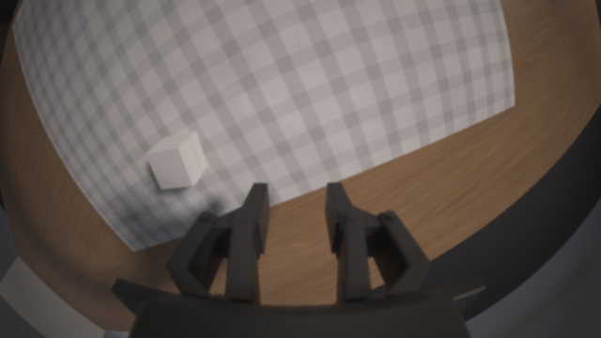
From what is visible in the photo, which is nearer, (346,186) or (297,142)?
(297,142)

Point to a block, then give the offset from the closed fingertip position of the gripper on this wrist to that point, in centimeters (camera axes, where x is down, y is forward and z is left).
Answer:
(177, 161), offset (-1.9, 0.4, 6.9)

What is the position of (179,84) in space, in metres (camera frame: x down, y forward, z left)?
(-0.053, 0.119, 0.076)

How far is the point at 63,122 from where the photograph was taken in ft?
0.393

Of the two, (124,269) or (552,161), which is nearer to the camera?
(552,161)

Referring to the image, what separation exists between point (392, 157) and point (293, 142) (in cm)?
7.0

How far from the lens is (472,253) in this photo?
4.133ft

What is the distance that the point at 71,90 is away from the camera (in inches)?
4.25

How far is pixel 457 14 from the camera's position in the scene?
0.314ft

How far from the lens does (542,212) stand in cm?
115.1

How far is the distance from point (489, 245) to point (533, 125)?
1809 millimetres

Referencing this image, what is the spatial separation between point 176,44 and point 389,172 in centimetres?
16.9

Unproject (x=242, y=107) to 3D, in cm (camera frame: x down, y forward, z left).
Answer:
(-3.7, 12.9, 3.5)

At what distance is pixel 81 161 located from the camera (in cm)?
14.1

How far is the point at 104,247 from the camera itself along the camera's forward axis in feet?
0.677

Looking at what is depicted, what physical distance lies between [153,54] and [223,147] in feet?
0.264

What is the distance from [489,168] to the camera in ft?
0.518

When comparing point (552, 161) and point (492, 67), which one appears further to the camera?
point (552, 161)
